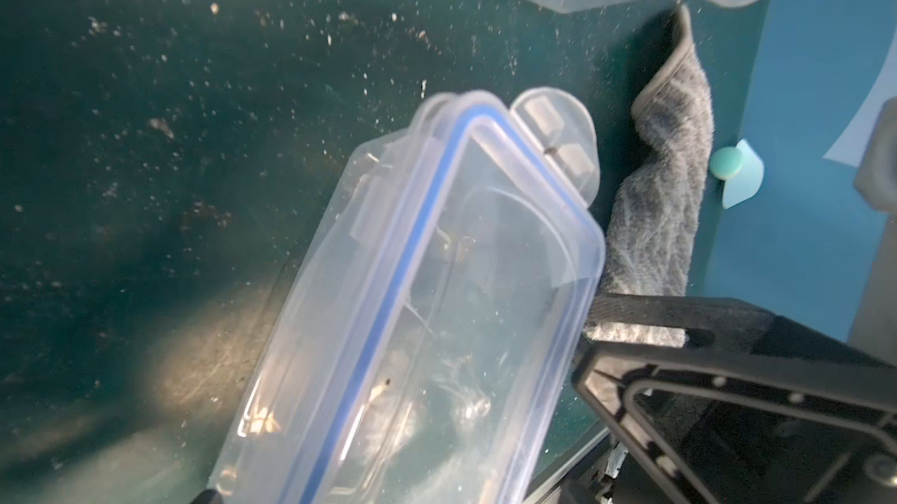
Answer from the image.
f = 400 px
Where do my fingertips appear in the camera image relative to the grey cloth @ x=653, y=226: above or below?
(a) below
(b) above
(a) below
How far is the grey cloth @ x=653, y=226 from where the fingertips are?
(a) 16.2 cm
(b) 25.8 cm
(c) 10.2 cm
(b) 25.8 cm
